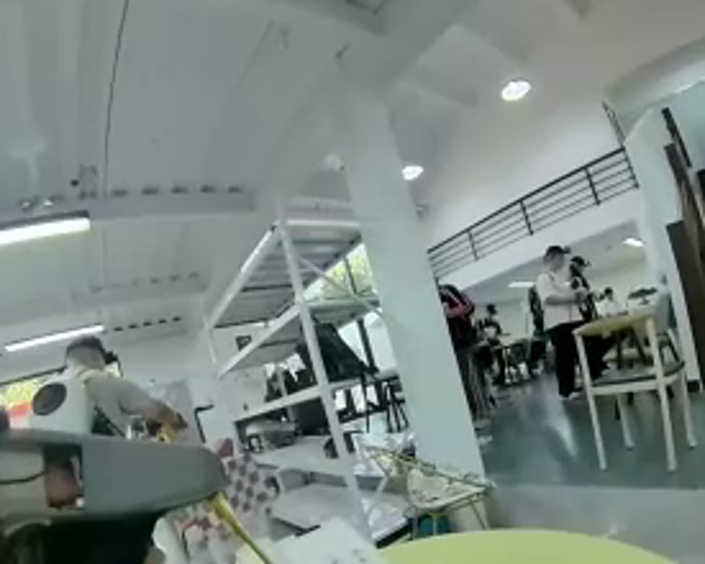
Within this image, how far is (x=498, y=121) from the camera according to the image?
21.778ft

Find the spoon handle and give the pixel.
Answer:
(257, 549)

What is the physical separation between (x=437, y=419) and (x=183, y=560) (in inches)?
82.13

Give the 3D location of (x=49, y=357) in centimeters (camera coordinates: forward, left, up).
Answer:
(484.4, 429.5, -78.4)

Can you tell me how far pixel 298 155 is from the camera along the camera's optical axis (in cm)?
282.7

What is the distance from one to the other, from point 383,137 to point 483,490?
1923 millimetres

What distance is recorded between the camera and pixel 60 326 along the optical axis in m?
4.509

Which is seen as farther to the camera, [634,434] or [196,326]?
[196,326]

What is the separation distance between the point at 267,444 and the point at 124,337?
333.7 cm

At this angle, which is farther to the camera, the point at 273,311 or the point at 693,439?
the point at 273,311

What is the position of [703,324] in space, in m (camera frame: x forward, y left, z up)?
(2.082, -2.421, -0.129)

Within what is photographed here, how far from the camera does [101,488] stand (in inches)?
4.93

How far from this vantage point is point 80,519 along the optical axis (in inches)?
4.59

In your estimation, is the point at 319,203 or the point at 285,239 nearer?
the point at 285,239

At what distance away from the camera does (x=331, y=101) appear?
2.397 meters

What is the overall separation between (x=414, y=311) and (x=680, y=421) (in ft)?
5.336

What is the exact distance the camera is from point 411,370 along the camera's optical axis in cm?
191.6

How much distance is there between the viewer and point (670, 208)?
2571mm
